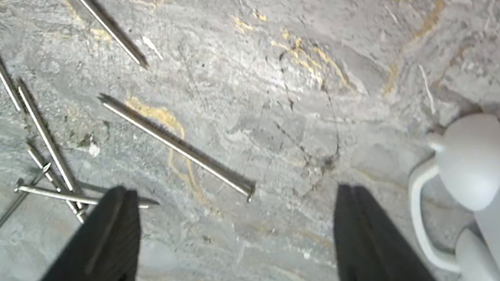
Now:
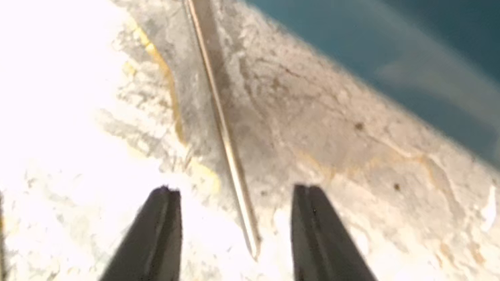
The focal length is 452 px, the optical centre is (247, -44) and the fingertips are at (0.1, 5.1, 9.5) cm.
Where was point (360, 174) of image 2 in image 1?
out of view
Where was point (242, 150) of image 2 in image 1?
[108, 12]
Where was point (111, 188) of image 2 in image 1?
[65, 59]
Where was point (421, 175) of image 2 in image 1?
out of view
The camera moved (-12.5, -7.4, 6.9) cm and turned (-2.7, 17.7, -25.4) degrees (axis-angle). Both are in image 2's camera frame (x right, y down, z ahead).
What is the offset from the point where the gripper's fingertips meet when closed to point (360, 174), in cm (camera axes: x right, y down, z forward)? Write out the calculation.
Same point in image 1: out of view, so can't triangulate
Estimated depth ≈ 11.5 cm
Right of the camera ≈ 2.9 cm
Down from the camera ≈ 5.2 cm
Offset = (right, down, depth) - fingertips = (2.9, 5.2, 11.5) - (0.1, 5.1, 9.5) = (2.8, 0.1, 2.0) cm
Would the fingertips close on that exact spot? no
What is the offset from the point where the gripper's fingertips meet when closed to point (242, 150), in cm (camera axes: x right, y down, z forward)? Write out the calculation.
Same point in image 1: (108, 12)
Lens distortion: small
With the camera's turn undone = (108, 12) rotated by (2.7, -17.7, 25.4) degrees = (-70, -111)
Shift in x = -70 - 242 = -312 px
Pixels from centre = -70 - 247 = -317 px
Depth = (focal length × move right - pixels from centre × move ahead) / shift = (452 × (-12.5) - (-317) × 6.9) / (-312) = (-5650 - (-2187.3)) / (-312) = -3462.7 / (-312) = 11.1 cm
Right of the camera ≈ -0.1 cm
Down from the camera ≈ 4.5 cm
Offset = (right, down, depth) - fingertips = (-0.1, 4.5, 11.1) - (0.1, 5.1, 9.5) = (-0.2, -0.6, 1.6) cm
Would the fingertips close on that exact spot? no
